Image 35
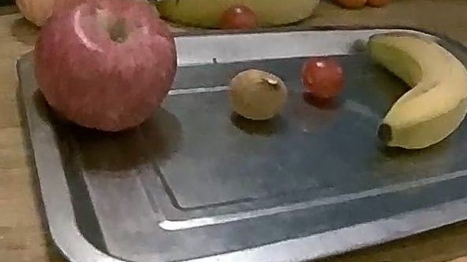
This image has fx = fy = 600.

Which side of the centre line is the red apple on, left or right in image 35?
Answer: Left
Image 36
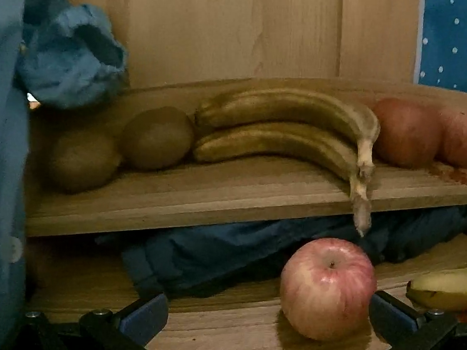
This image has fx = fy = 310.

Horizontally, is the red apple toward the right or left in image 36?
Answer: Right
